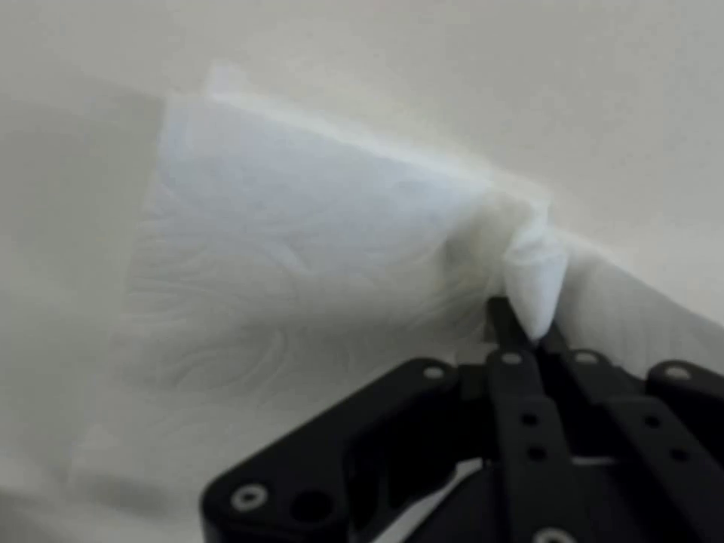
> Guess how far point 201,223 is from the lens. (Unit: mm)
Estimated at 174 millimeters.
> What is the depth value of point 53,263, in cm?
I'd say 18.3 centimeters.
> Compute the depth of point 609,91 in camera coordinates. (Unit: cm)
Estimated at 13.9 centimeters.
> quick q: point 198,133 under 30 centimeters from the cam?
yes
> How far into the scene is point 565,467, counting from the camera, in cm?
Roughly 8.3 centimeters from the viewpoint.
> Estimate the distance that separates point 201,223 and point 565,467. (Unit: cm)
Just about 12.9 centimeters.
